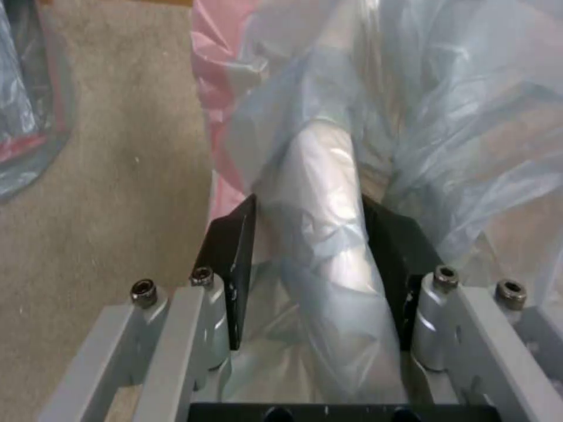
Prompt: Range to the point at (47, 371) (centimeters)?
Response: 26.9cm

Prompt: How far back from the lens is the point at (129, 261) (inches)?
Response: 12.1in

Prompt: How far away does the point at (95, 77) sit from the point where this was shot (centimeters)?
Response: 33.9cm

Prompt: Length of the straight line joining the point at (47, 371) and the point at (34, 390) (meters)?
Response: 0.014m

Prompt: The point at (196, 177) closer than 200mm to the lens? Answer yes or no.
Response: no

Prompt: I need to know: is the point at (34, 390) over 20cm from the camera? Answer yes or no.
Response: yes

